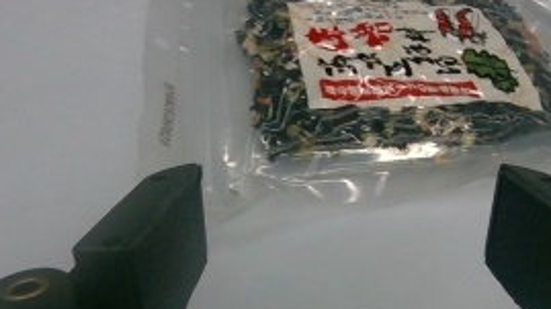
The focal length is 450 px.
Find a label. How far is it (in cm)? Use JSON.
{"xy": [390, 54], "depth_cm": 22.9}
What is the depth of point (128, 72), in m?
0.230
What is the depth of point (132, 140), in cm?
20.1
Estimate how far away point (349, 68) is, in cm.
21.8
